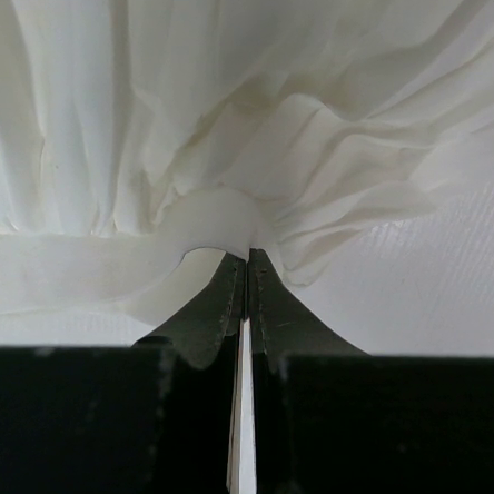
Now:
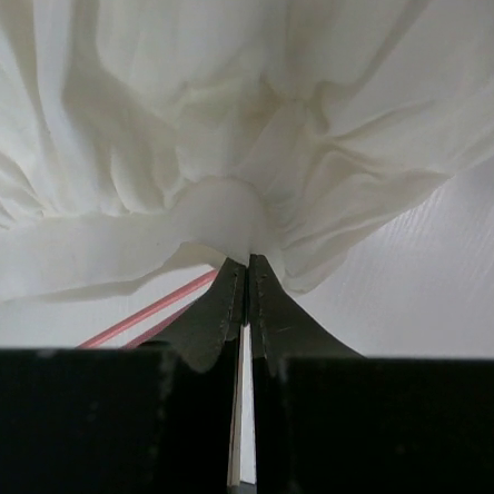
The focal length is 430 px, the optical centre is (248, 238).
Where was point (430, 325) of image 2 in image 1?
[480, 315]
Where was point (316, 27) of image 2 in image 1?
out of view
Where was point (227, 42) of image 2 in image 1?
out of view
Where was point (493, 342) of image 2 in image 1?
out of view
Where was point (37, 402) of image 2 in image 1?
on the gripper
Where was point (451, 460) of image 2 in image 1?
on the gripper
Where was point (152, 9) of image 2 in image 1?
out of view
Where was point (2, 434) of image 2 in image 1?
on the gripper
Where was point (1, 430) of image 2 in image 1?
on the gripper
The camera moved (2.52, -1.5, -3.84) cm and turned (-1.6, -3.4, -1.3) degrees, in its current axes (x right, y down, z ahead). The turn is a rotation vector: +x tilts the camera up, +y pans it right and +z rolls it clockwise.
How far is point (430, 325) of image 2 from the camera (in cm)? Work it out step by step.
In image 1: (480, 315)
Lens distortion: small
Corrected for the turn = (480, 315) rotated by (1.6, 3.4, 1.3) degrees = (511, 311)
Disparity in x = 511 − 430 = 81 px
Pixels from centre = 511 − 248 = 263 px
Depth = (focal length × move right − pixels from centre × move ahead) / disparity = (430 × 2.52 − 263 × (-3.84)) / 81 = (1083.6 − (-1009.92)) / 81 = 2093.52 / 81 = 25.8 cm
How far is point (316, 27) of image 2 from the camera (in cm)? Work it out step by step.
In image 1: out of view, so can't triangulate
Depth ≈ 16.4 cm
